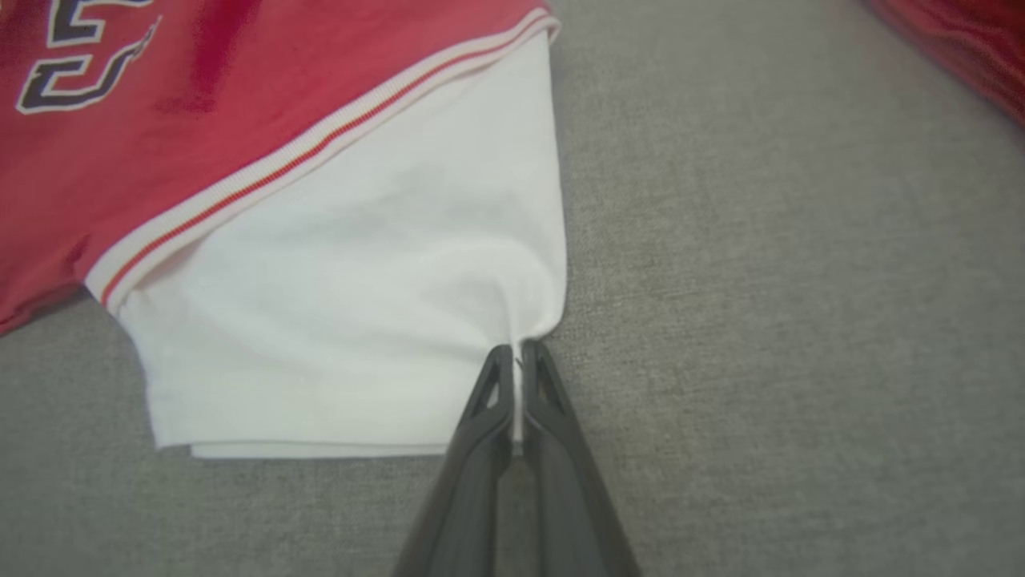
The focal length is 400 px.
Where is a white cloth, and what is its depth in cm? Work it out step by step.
Location: (318, 323)
Endpoints: (161, 446), (559, 194)
Size in the image = √((559 - 161)² + (446 - 194)²) = 471 px
Real size ≈ 12.1 cm
Depth = focal length × real size / size in the image = 400 × 12.1 / 471 = 10.3 cm
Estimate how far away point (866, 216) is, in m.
0.085
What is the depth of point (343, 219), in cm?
10.4
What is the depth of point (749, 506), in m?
0.072
